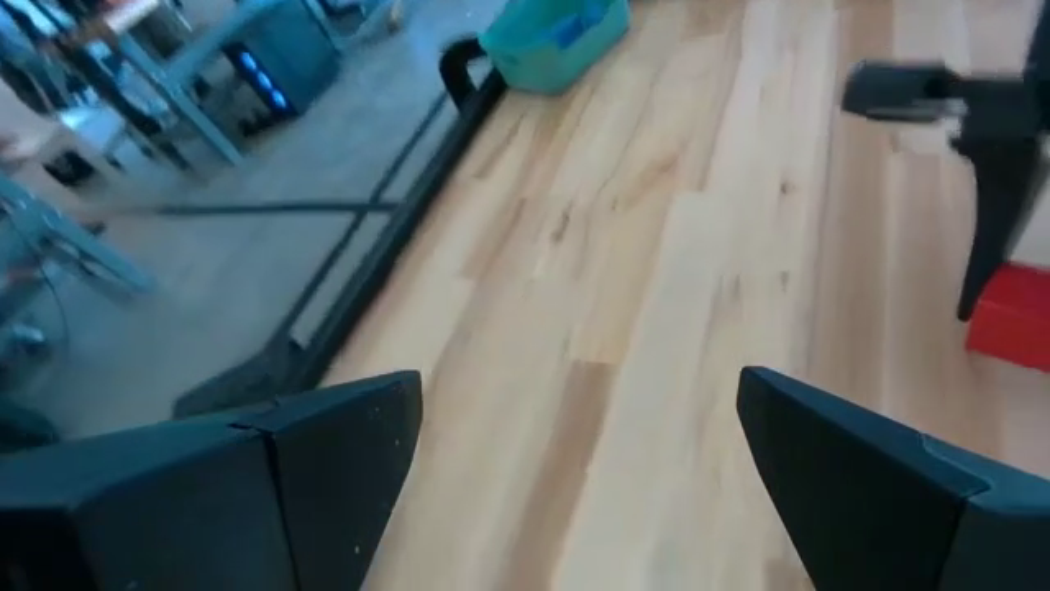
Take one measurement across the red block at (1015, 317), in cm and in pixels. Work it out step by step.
Physical size: about 4.2 cm
Endpoints: (1007, 359), (1025, 267)
Apparent size = sqrt((1025 - 1007)^2 + (359 - 267)^2) = 94 px
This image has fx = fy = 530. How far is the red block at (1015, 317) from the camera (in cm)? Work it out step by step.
Depth = focal length * physical size / apparent size = 530 * 4.2 / 94 = 23.7 cm
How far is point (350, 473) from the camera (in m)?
0.075
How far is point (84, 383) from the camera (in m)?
2.232
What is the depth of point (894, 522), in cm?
6.6
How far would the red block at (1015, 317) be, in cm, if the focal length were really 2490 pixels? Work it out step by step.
Depth = focal length * physical size / apparent size = 2490 * 4.2 / 94 = 111.3 cm
